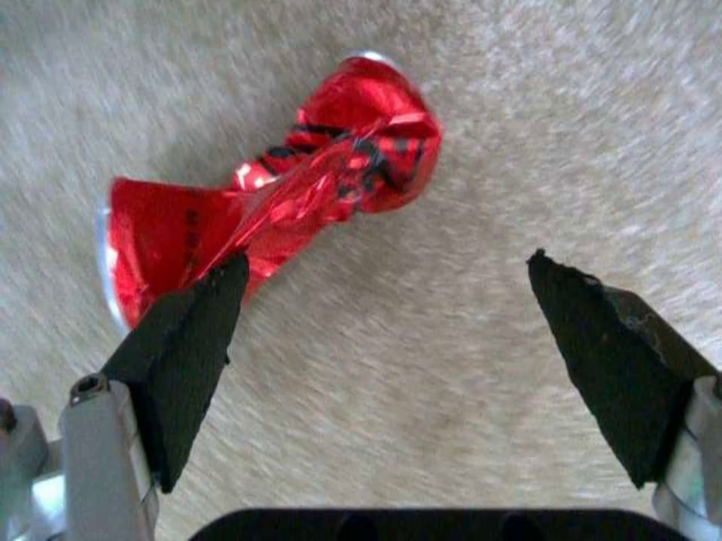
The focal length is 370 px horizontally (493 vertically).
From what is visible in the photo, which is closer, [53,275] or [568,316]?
[568,316]

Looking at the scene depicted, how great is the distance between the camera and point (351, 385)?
17.5cm

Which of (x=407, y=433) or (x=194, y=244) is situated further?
(x=407, y=433)

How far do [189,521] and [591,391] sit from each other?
0.17m

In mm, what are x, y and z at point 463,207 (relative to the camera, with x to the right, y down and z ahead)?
(51, -24, 183)

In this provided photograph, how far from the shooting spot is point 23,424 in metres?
0.07

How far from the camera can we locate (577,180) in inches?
7.26

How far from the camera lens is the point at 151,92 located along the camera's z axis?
0.606 feet

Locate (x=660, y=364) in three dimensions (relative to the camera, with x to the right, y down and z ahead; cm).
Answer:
(6.3, 1.5, 7.7)

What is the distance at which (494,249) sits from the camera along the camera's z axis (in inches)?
7.14

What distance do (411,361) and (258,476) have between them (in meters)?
0.08

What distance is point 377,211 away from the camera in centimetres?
17.4

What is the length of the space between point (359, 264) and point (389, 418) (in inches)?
2.24

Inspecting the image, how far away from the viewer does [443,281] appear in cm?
18.0

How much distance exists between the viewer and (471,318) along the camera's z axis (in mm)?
179

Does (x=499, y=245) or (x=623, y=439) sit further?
(x=499, y=245)

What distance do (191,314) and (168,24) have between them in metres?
0.15
